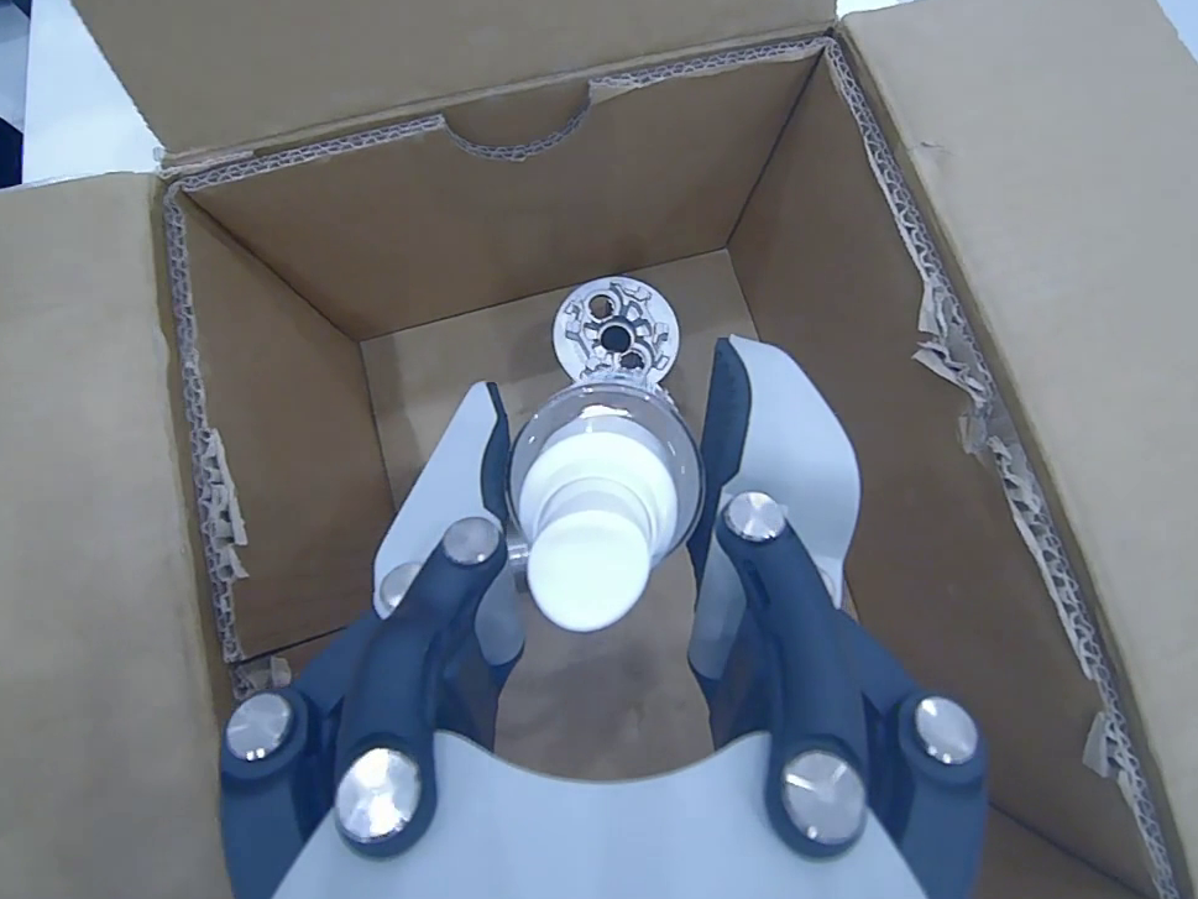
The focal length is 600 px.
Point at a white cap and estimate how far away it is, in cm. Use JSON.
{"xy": [600, 505], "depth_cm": 8.6}
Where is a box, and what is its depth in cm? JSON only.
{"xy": [467, 15], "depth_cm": 17.3}
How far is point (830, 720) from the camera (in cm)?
6.5
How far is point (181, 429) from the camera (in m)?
0.16
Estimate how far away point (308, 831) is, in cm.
6.5
